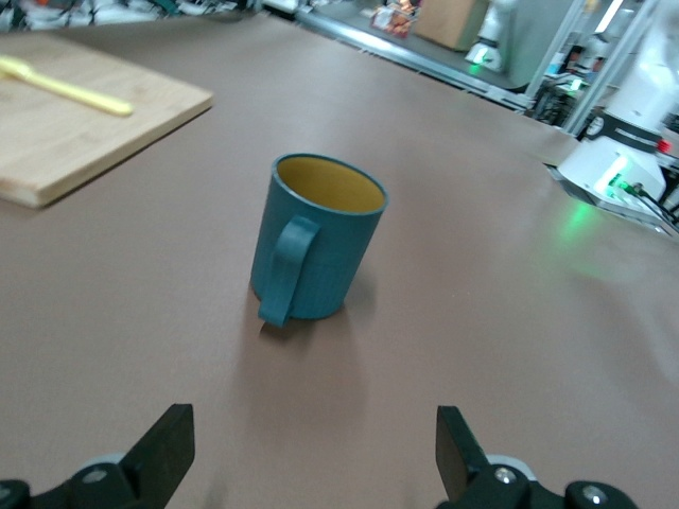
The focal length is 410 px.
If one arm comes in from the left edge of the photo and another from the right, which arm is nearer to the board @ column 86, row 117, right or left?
left
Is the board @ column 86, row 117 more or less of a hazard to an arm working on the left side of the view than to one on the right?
more
